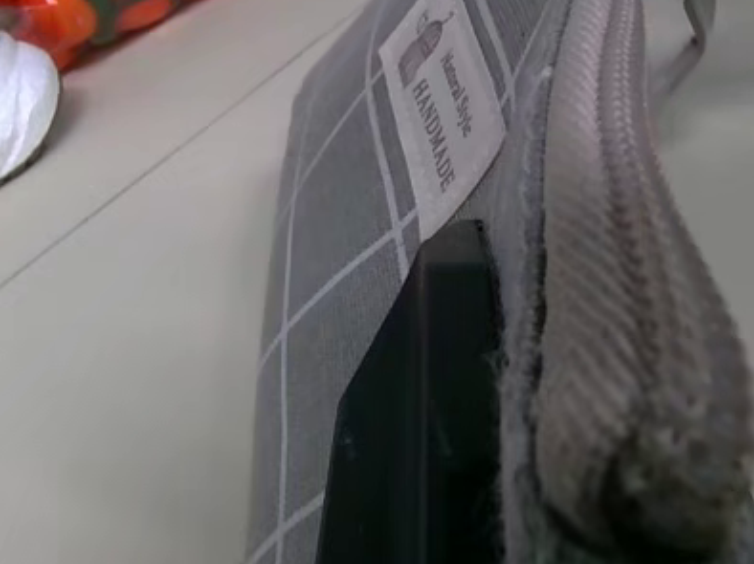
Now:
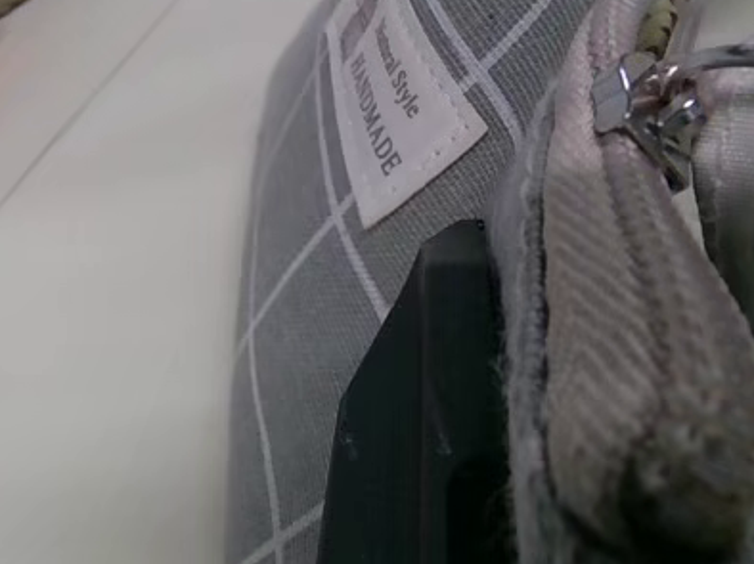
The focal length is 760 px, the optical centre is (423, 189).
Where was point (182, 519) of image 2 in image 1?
hidden
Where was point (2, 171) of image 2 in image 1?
[243, 76]
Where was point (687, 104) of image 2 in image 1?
moved
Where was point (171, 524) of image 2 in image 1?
hidden
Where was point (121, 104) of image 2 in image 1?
hidden
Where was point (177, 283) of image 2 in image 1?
hidden
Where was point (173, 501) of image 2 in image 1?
hidden
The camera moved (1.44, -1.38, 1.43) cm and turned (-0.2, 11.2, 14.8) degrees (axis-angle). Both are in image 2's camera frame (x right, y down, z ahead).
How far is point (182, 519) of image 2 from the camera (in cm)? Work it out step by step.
Match in image 1: hidden, so can't triangulate
Depth by eye ≈ 14.3 cm
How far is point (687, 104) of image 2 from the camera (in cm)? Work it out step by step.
Match in image 1: it moved, so can't triangulate
Depth by eye ≈ 6.5 cm
